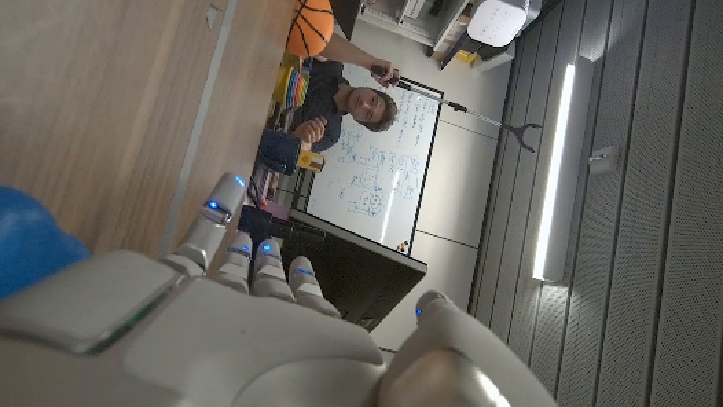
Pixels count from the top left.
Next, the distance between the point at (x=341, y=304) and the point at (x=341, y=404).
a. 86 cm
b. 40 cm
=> a. 86 cm
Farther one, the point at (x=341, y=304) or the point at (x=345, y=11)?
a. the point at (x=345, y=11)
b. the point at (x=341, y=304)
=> a. the point at (x=345, y=11)
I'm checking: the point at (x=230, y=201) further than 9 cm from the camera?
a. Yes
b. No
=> a. Yes
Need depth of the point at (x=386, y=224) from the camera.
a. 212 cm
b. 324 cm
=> a. 212 cm
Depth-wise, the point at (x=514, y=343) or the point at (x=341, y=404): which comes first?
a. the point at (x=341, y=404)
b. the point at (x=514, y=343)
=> a. the point at (x=341, y=404)
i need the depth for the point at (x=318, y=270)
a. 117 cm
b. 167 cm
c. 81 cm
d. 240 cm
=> c. 81 cm
